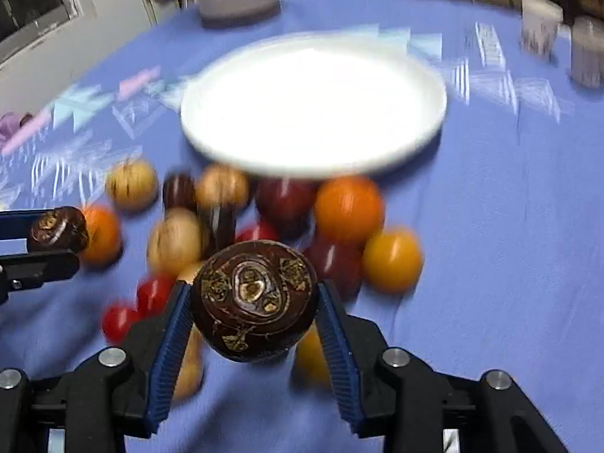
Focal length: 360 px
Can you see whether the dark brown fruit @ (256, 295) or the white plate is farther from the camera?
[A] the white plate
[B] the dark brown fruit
A
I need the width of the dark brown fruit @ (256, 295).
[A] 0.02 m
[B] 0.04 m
B
